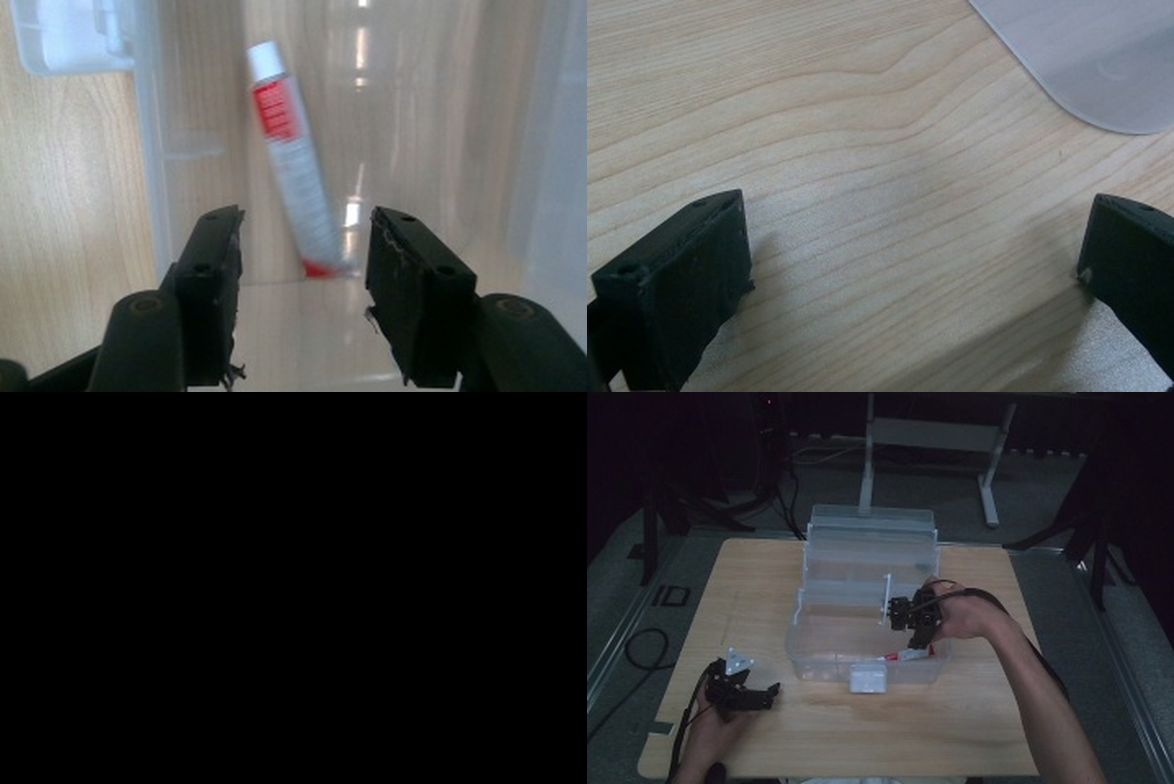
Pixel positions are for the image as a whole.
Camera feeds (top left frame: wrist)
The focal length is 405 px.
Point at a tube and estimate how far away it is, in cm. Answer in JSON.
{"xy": [294, 159], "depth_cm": 21.0}
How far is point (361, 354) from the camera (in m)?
0.27
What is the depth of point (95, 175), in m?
0.21
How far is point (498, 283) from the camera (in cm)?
27.1
